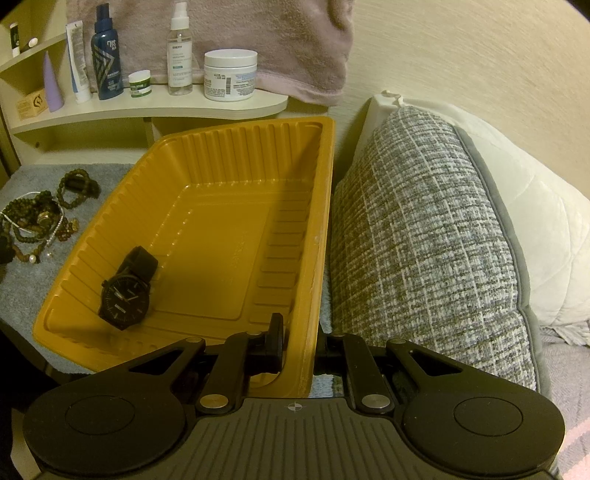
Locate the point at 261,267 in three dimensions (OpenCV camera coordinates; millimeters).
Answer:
(-25, 9, 211)

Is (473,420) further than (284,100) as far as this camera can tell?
No

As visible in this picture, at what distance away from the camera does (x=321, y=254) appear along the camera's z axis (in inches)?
5.12

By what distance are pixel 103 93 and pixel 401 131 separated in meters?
0.392

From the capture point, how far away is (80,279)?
15.7 centimetres

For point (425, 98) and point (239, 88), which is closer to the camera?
point (239, 88)

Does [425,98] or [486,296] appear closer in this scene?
[486,296]

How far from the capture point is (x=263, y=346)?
0.288 ft

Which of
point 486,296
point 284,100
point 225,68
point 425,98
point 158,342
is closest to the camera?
point 486,296

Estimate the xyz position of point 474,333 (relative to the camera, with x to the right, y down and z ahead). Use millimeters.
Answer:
(111, 48, 137)

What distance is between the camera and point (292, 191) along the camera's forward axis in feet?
0.887

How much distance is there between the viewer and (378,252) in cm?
20.5

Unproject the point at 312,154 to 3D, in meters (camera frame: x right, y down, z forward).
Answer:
(0.020, -0.106, 0.278)

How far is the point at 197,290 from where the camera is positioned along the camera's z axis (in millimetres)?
211

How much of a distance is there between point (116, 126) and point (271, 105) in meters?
0.295

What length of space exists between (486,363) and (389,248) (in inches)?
4.29

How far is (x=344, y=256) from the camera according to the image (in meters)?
0.241

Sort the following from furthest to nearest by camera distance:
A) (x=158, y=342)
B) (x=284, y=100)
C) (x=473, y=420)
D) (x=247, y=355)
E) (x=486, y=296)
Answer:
1. (x=284, y=100)
2. (x=158, y=342)
3. (x=486, y=296)
4. (x=247, y=355)
5. (x=473, y=420)

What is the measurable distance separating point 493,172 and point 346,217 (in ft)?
0.612

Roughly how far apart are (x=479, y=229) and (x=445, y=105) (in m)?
0.211

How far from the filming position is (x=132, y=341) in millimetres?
179

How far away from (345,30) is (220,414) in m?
0.368

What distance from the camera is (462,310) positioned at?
0.147m
